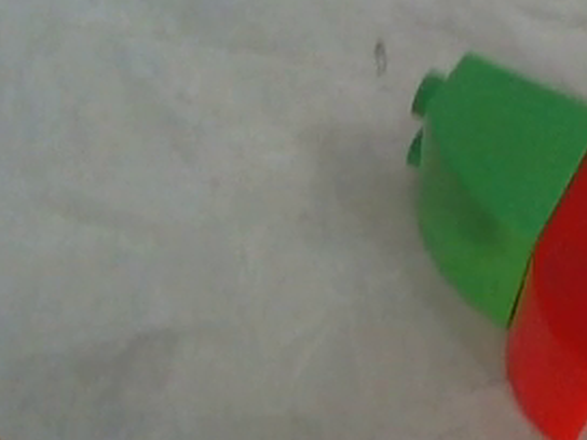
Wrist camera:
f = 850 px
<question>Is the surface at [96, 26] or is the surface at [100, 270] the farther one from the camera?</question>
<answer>the surface at [96, 26]</answer>
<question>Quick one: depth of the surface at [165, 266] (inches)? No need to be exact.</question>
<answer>7 inches</answer>
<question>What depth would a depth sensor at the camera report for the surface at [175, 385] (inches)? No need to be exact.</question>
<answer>6 inches</answer>
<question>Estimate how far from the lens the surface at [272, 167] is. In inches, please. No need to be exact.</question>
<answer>7 inches</answer>
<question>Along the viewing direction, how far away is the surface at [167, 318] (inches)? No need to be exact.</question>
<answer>6 inches</answer>
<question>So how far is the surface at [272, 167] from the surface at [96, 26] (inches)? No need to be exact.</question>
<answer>2 inches</answer>
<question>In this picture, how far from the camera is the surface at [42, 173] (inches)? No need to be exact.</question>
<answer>7 inches</answer>
